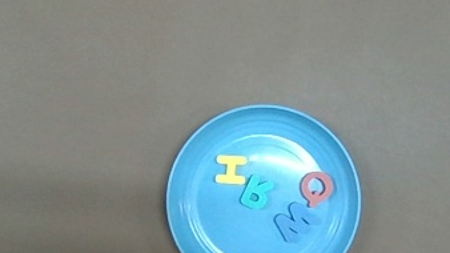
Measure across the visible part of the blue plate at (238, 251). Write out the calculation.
True size ≈ 19.9 cm
Edge pixels: (165, 201), (361, 201)
Size in the image = 361 − 165 = 196 px
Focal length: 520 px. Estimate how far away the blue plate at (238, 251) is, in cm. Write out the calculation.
Distance = focal length × true size ÷ size in the image = 520 × 19.9 ÷ 196 = 52.8 cm
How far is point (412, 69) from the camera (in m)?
0.546
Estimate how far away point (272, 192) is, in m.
0.542
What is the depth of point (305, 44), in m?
0.548
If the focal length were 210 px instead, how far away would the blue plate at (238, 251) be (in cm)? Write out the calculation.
Distance = focal length × true size ÷ size in the image = 210 × 19.9 ÷ 196 = 21.3 cm
